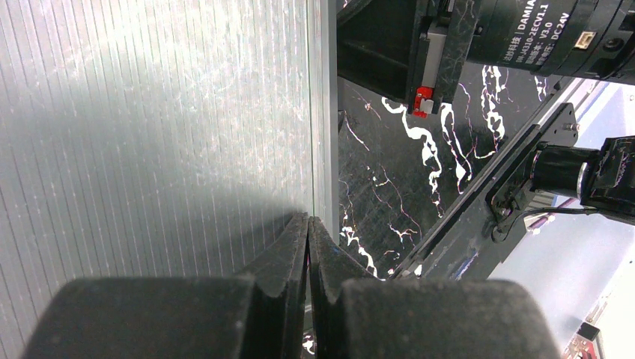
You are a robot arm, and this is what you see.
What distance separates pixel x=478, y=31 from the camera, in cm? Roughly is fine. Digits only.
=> 14
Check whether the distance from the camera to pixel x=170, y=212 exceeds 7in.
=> no
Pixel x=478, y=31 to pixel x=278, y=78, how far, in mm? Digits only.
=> 89
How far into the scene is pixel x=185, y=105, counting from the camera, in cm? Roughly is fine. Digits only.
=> 12
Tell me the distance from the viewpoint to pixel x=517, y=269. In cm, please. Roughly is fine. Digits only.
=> 47
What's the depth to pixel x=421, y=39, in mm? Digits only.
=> 147
